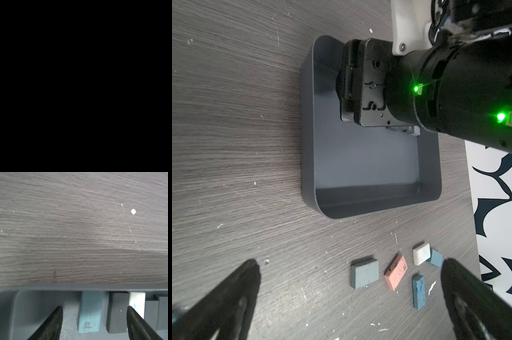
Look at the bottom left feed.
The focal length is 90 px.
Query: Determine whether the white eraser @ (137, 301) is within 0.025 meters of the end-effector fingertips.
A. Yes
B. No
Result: B
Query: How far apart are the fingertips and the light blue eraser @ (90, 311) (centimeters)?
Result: 1.8 centimeters
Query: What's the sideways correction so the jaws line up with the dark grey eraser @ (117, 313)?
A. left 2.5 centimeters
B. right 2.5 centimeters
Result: B
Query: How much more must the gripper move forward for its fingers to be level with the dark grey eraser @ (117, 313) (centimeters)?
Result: 1.4 centimeters
